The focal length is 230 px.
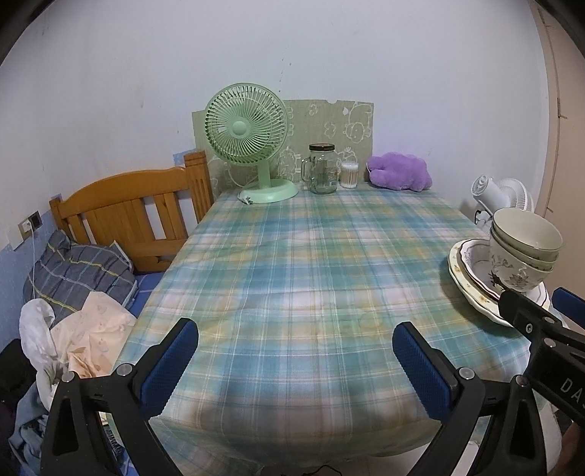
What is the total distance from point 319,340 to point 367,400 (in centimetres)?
8.8

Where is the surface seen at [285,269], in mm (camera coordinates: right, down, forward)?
(-11, 49, 358)

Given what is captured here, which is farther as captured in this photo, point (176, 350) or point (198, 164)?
point (198, 164)

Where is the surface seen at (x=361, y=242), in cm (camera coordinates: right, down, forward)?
(12.6, 0.7, 41.8)

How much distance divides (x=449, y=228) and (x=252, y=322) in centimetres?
47.0

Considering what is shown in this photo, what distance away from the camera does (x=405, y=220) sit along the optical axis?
0.494m

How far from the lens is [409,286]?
30.6 centimetres

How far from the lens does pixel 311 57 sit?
0.566 meters

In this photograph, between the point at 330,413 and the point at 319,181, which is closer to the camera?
the point at 330,413

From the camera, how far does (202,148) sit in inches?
27.52

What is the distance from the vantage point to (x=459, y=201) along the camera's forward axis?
792 mm

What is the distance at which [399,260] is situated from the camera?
1.192 ft

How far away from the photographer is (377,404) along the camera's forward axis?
0.545 feet

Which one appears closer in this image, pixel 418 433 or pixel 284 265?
pixel 418 433

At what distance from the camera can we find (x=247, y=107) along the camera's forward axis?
0.457 metres

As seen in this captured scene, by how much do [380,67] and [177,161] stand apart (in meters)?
0.750

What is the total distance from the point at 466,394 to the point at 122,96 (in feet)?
3.402

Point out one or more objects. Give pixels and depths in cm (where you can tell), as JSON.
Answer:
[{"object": "plaid tablecloth", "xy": [292, 273], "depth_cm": 35.1}, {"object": "glass jar", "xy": [322, 170]}, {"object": "purple plush", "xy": [400, 172], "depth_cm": 65.6}, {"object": "cotton-swab tub", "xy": [349, 174], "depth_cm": 67.7}, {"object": "green fan", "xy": [250, 139], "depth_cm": 50.0}]
